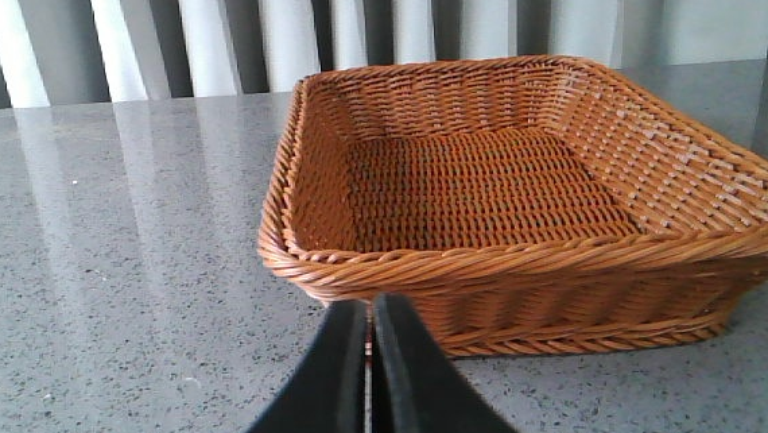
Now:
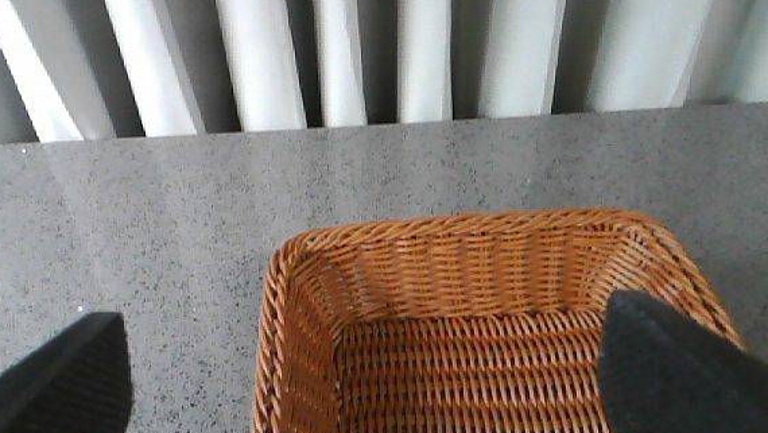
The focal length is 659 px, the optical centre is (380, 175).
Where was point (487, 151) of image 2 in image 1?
hidden
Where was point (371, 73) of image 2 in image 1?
[372, 43]
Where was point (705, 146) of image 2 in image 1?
[637, 79]
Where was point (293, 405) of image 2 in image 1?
[311, 134]
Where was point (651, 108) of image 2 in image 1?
hidden
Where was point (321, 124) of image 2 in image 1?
hidden
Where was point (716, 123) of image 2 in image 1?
[646, 71]
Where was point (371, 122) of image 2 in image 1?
hidden
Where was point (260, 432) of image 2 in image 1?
[289, 128]
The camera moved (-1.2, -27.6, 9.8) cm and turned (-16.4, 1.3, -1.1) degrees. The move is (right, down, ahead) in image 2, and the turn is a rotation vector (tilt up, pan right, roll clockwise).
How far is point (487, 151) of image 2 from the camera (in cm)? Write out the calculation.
In image 1: hidden, so can't triangulate
Depth by eye ≈ 57.8 cm
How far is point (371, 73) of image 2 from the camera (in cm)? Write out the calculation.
In image 1: (372, 43)
Lens distortion: small
Without the rotation = (372, 43) rotated by (16.4, -1.3, 1.1) degrees = (360, -172)
Parallax in y = -172 - 73 = -245 px
Pixels from centre = -172 - 175 = -347 px
Depth = (focal length * move down - pixels from centre * move ahead) / parallax = (659 * (-27.6) - (-347) * 9.8) / (-245) = (-18188.4 - (-3400.6)) / (-245) = -14787.8 / (-245) = 60.4 cm
